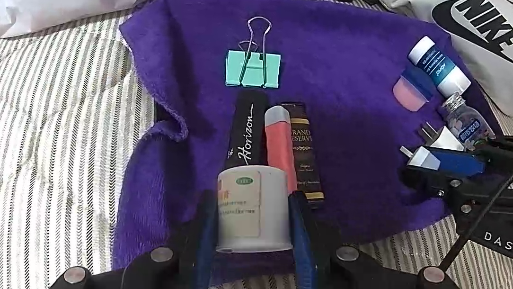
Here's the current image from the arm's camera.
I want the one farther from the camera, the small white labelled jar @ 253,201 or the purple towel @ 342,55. The purple towel, it's more distant.
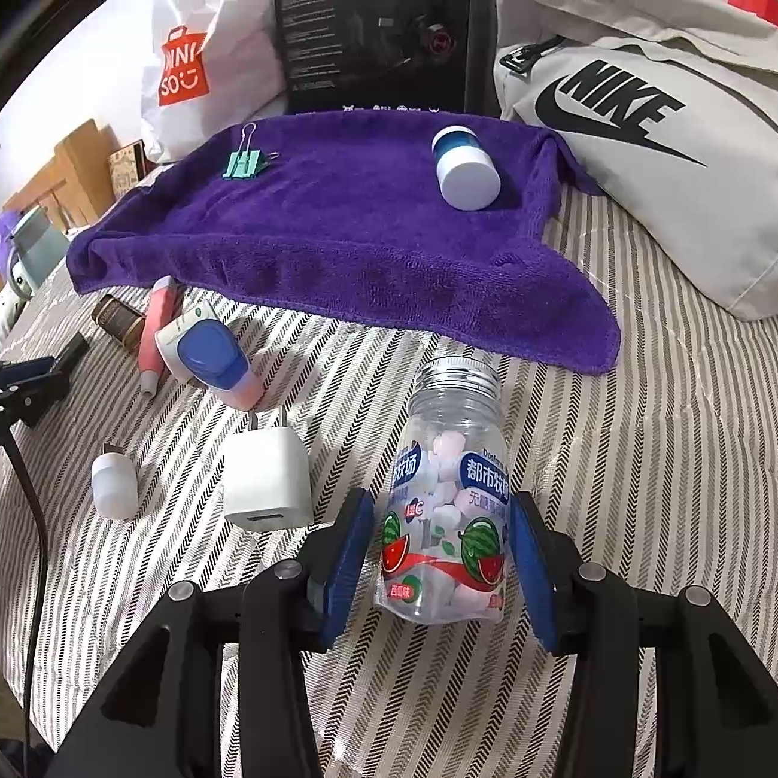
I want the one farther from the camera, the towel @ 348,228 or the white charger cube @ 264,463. The towel, it's more distant.
